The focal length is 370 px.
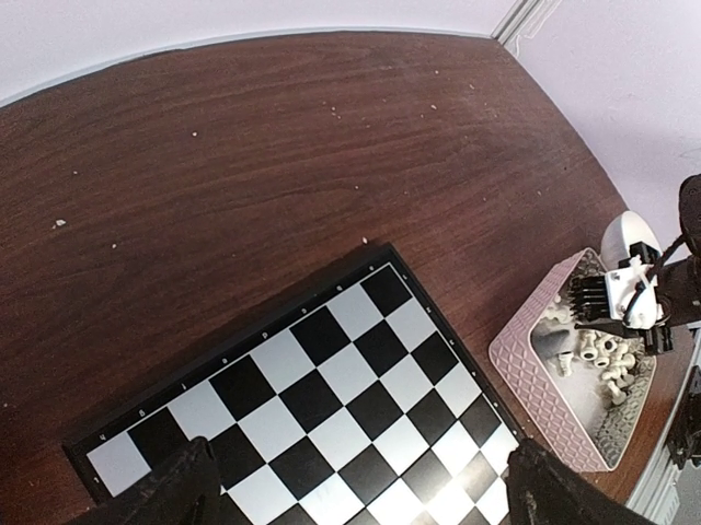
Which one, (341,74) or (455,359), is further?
(341,74)

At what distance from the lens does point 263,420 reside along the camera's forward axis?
0.21 metres

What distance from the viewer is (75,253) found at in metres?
0.21

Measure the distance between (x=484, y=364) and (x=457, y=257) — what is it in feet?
0.33

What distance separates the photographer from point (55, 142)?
235 mm

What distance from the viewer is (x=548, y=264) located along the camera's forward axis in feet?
1.25

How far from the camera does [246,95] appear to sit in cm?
32.3

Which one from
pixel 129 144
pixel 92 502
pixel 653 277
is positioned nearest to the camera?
pixel 92 502

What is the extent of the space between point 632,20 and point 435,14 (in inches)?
14.26

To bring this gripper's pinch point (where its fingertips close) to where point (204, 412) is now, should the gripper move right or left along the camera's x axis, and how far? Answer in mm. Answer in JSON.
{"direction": "left", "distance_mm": 96}

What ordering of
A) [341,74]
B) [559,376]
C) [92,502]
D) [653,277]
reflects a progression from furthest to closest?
[341,74], [559,376], [653,277], [92,502]

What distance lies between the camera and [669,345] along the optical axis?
10.12 inches

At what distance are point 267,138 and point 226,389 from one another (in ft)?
0.72

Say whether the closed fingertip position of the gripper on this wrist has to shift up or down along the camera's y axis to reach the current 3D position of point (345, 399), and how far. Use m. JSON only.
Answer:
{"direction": "down", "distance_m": 0.030}

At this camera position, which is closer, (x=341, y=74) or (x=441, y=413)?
(x=441, y=413)

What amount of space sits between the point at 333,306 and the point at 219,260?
0.295 feet

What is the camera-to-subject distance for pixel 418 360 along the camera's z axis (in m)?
0.26

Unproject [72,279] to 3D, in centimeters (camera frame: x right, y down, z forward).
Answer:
(-20.6, 0.4, 20.9)

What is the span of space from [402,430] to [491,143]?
14.12 inches

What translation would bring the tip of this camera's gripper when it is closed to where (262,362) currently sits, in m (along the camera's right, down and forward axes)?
(-0.063, 0.004, 0.131)

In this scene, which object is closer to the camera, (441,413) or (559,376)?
(441,413)

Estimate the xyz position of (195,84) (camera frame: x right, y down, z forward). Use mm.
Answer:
(-164, -187, 308)

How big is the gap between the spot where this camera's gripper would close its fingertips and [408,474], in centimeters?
16.1

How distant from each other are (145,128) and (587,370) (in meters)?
0.50

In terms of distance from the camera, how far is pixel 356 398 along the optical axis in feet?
0.77

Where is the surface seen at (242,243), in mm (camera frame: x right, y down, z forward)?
(-88, -23, 266)

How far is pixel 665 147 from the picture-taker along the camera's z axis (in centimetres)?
47.1
